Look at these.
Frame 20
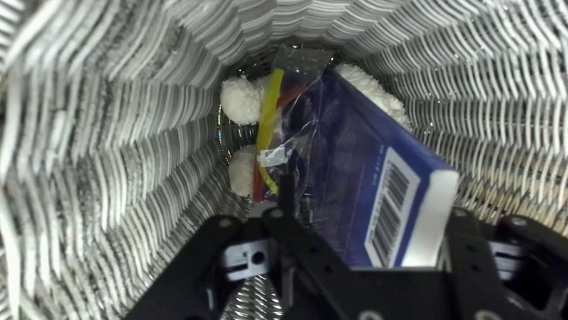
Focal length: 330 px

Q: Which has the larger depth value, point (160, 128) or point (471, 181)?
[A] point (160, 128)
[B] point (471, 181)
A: B
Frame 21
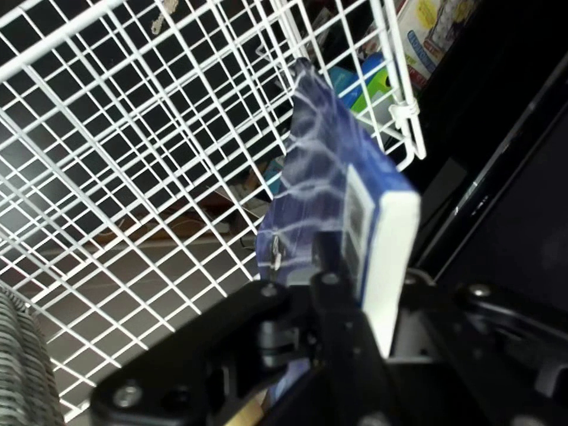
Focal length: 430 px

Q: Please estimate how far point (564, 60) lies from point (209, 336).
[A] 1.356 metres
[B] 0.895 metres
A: B
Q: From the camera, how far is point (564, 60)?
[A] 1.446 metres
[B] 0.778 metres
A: B
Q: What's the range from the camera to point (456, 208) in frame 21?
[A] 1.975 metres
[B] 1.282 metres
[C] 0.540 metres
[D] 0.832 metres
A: D
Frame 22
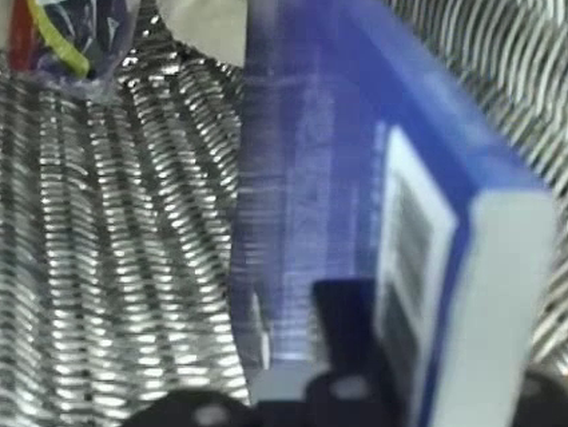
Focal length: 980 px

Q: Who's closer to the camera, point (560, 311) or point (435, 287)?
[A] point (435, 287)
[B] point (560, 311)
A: A
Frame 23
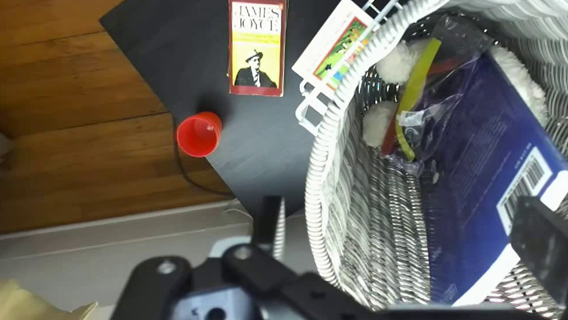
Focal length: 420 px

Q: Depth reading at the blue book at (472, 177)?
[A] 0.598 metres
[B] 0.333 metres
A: B
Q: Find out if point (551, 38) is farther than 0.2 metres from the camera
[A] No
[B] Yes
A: B
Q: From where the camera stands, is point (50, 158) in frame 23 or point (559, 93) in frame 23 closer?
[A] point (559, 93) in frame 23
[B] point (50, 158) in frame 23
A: A
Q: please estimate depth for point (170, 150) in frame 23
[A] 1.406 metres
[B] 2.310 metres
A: A
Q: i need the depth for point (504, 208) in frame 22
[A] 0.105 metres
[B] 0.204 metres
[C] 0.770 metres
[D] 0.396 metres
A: A
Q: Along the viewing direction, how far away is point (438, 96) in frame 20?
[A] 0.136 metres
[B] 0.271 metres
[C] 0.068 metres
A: B
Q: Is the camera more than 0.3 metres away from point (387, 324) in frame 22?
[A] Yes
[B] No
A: B
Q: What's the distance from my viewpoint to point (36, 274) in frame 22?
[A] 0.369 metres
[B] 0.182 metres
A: A
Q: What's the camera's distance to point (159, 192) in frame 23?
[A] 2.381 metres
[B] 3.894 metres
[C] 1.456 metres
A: C
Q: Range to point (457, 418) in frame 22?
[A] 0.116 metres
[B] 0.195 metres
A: A
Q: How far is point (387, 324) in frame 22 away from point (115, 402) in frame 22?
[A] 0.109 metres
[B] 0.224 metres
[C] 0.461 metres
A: B
